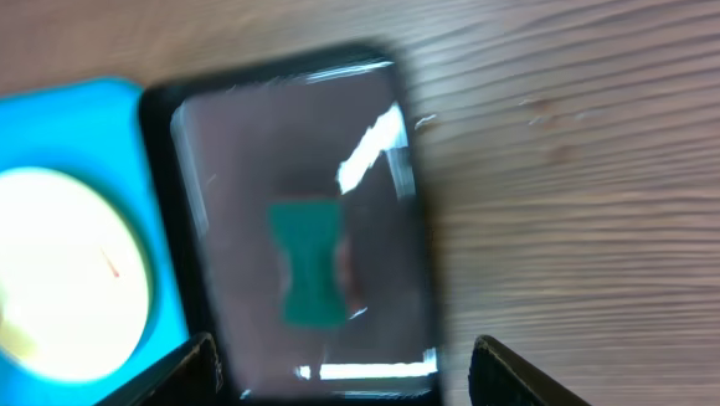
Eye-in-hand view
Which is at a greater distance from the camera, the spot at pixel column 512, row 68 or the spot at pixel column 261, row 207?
spot at pixel column 261, row 207
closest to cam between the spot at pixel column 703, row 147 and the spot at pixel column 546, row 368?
spot at pixel column 703, row 147
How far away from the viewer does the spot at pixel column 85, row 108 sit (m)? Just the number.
0.312
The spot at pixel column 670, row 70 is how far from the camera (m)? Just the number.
0.252
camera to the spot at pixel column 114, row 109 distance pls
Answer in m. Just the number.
0.308
